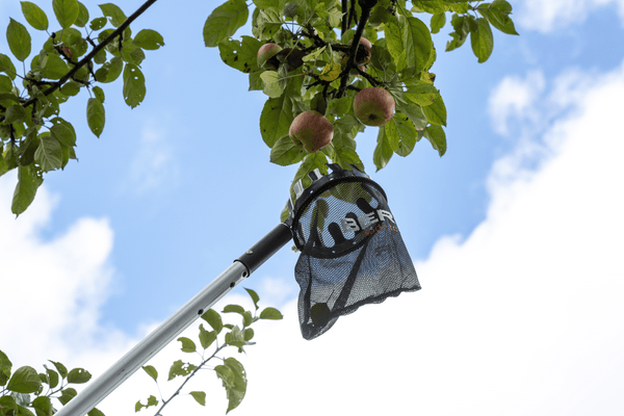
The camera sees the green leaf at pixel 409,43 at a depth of 32.8 inches.
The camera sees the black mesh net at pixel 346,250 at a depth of 37.0 inches.
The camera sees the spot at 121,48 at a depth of 43.7 inches.
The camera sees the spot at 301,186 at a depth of 36.5 inches.
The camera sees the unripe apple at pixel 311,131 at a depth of 33.3 inches.
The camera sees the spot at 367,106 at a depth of 33.0 inches.
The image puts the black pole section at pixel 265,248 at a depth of 39.2 inches.
